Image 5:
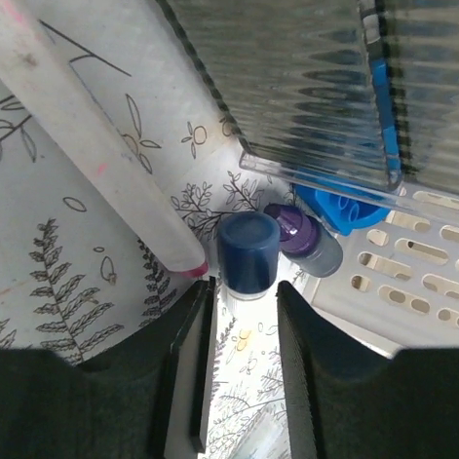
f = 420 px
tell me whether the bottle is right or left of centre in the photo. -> Right
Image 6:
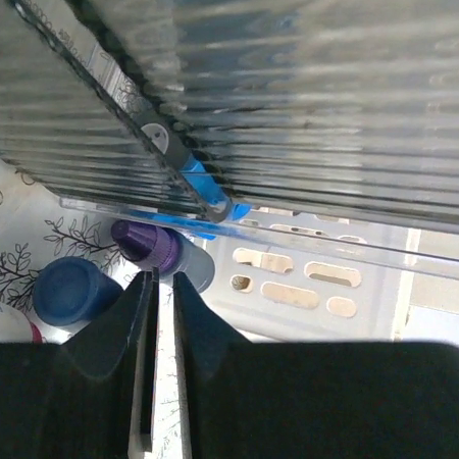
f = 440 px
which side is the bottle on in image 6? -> Left
